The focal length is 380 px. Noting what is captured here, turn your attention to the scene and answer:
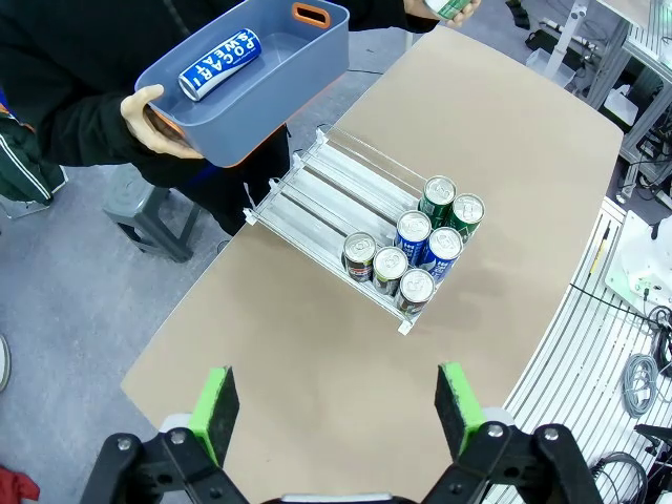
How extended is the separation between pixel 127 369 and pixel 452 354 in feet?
5.01

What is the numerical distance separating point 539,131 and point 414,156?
1.049ft

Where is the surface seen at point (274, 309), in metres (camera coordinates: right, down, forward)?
(-0.114, 0.100, 0.677)

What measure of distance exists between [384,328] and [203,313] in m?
0.34

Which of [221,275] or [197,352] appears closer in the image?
[197,352]

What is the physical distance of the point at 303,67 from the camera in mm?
449

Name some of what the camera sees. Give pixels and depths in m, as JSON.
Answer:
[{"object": "dispenser", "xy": [337, 177], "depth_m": 0.748}, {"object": "bin", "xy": [315, 62], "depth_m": 0.459}]

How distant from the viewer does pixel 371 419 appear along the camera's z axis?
60.1 cm

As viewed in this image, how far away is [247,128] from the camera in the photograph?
1.485ft

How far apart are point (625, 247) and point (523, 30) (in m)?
2.11

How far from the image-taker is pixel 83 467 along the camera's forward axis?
1343 mm

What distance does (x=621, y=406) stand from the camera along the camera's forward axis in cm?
66.7

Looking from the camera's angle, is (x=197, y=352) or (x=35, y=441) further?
(x=35, y=441)

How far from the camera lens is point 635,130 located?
4.561 ft

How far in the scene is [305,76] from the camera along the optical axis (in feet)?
1.51

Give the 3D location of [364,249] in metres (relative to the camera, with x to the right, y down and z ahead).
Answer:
(0.042, -0.007, 0.570)

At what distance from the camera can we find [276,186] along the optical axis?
747 mm

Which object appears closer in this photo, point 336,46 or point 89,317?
point 336,46
